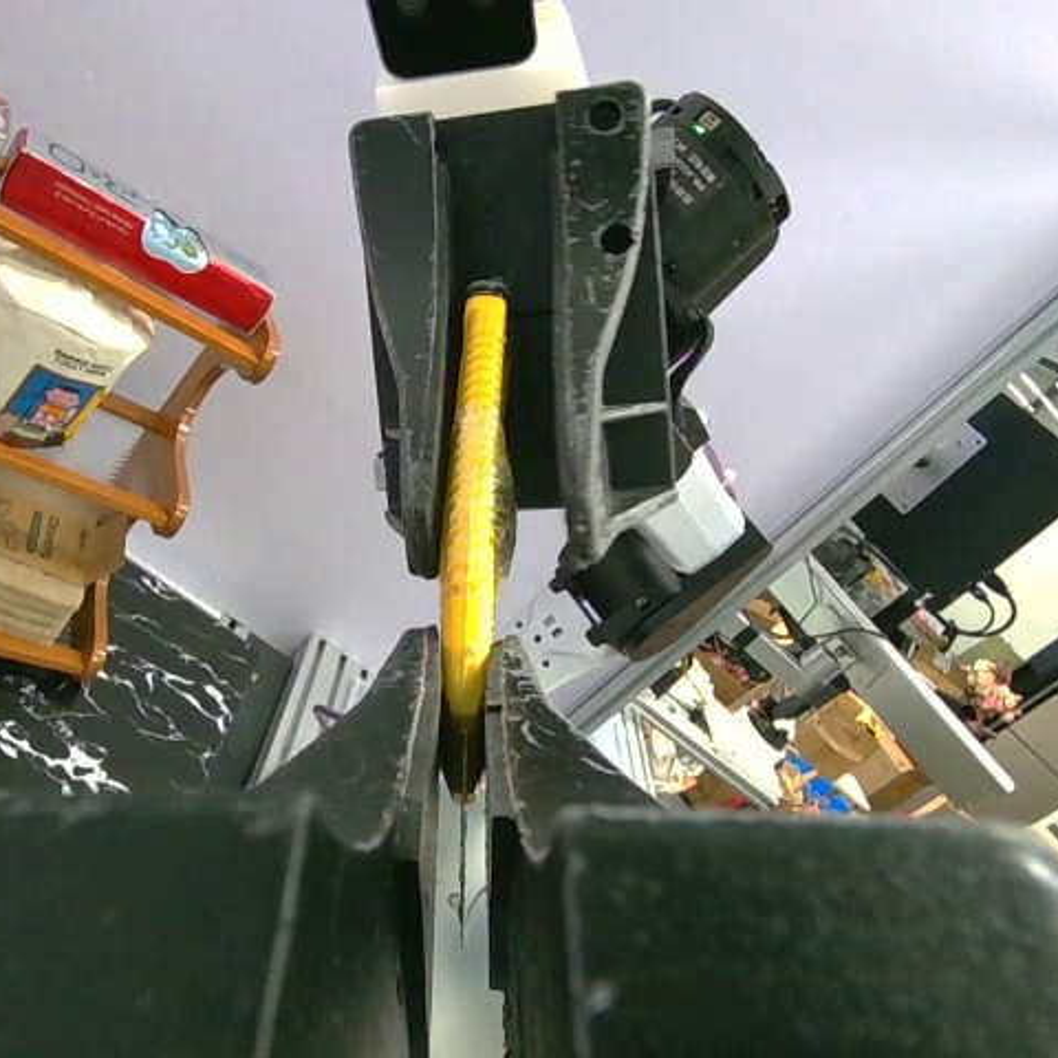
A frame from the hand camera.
Any idea how wide the box at (54, 186) is? Tell me briefly. 2.0 in
Find the depth of the box at (54, 186). Tell me briefly. Its depth is about 21.6 in.
